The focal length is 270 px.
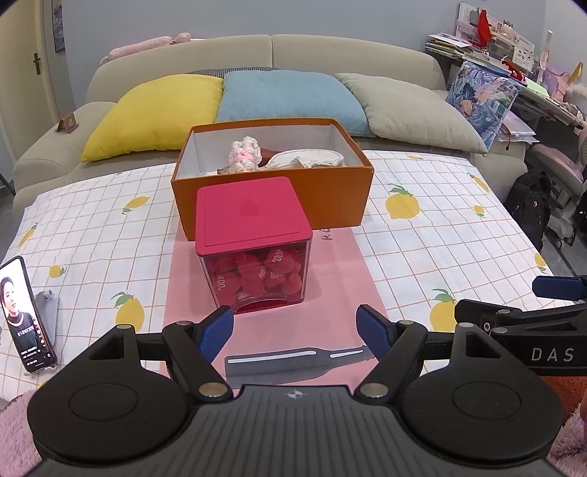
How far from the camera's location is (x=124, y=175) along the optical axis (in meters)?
0.556

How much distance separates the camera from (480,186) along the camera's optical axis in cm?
62.3

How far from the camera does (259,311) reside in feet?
1.103

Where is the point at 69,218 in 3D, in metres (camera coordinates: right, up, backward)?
(-0.496, 0.058, -0.449)

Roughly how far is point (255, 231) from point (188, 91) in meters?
0.655

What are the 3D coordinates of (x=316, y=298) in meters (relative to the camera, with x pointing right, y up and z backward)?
(0.028, -0.070, -0.353)

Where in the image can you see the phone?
(26, 316)

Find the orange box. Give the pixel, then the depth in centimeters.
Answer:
(335,199), 40.1 centimeters

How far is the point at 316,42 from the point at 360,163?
1.048m

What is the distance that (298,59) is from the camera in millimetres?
1070

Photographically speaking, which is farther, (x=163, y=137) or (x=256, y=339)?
(x=163, y=137)

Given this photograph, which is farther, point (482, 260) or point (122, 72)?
point (122, 72)

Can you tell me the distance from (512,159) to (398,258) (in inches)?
35.53

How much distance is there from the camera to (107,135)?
22.74 inches

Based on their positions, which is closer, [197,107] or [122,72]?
[197,107]

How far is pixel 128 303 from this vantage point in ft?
1.078

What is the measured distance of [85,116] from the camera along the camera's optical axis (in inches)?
31.19

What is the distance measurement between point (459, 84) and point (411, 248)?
0.902 m

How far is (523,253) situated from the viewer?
1.390 ft
